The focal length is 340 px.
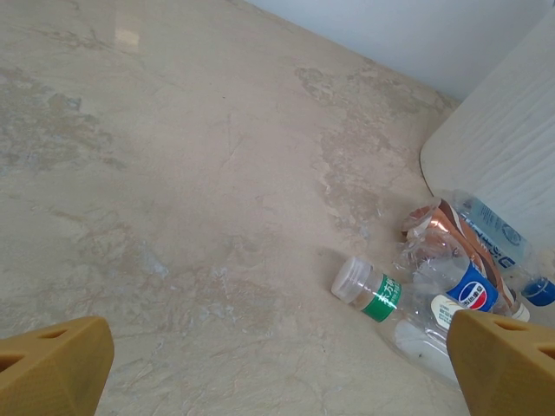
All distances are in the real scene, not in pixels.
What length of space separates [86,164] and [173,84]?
0.480 ft

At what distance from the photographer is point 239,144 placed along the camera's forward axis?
0.372 metres

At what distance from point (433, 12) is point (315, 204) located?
0.453 metres

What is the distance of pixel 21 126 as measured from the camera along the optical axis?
0.281m

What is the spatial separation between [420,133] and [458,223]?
248mm

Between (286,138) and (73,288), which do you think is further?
(286,138)

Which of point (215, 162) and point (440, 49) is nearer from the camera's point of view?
point (215, 162)

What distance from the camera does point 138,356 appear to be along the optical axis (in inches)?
8.93

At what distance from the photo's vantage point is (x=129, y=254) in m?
0.261

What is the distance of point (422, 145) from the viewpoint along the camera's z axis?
534 millimetres

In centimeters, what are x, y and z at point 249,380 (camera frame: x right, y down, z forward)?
(-1.8, 12.8, 24.7)

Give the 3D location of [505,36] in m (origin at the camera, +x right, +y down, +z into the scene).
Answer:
(0.413, -0.302, 0.597)

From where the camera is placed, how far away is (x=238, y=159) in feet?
1.179

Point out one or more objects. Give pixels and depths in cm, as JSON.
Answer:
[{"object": "blue-capped bottle", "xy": [497, 232], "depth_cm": 38.3}, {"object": "crushed brown-orange bottle", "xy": [451, 227], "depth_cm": 34.2}, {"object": "green-banded bottle", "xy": [379, 299], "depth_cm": 28.5}]

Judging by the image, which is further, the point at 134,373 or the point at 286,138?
the point at 286,138

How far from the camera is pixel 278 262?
0.311 metres

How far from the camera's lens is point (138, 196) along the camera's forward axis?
29.0cm

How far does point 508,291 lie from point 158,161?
38.8 cm
